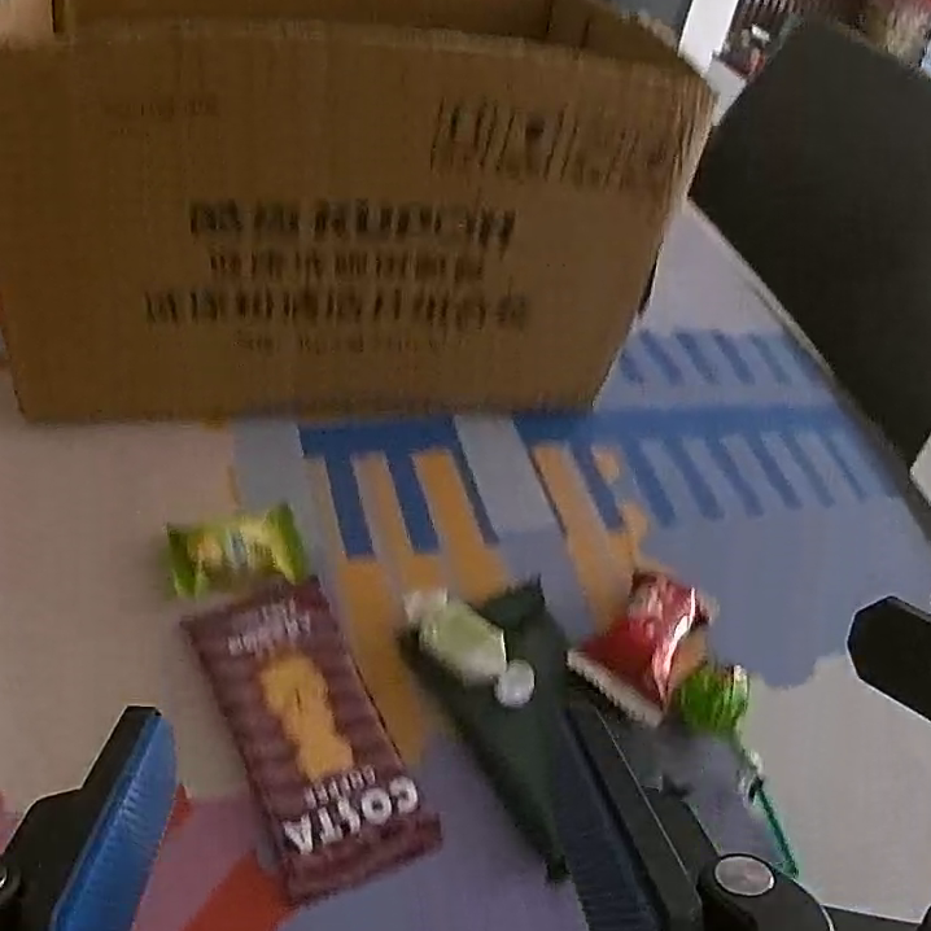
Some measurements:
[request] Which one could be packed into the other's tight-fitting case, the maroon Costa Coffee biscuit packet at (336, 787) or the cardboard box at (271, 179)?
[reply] the maroon Costa Coffee biscuit packet
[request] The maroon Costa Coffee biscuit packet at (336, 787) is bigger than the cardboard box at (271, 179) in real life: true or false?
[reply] false
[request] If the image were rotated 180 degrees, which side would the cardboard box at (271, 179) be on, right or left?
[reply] right
